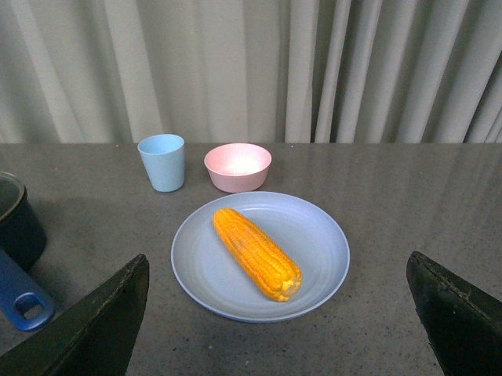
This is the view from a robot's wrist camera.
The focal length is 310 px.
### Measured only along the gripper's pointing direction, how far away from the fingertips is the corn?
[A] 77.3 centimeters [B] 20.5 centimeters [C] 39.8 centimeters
[B] 20.5 centimeters

